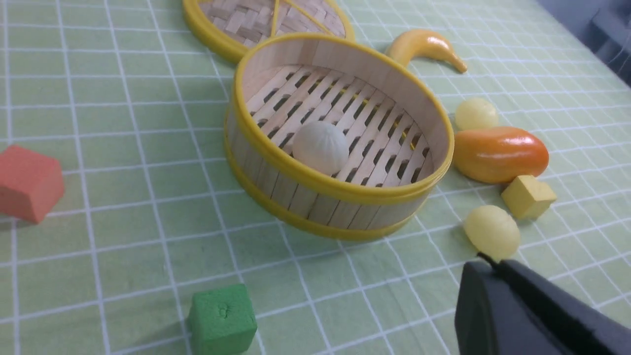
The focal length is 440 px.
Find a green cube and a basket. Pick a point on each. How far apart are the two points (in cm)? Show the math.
Green cube: pixel (222, 321), depth ≈ 28.0 cm
Basket: pixel (312, 77), depth ≈ 49.5 cm
Gap in the image plane ≈ 21.2 cm
Depth gap = 49.5 - 28.0 = 21.5 cm
Straight-line distance = √(gap in the image plane² + depth gap²) = √(21.2² + 21.5²) = 30.2 cm
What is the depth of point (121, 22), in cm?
49.0
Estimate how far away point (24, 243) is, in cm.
30.7
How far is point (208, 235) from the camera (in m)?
0.356
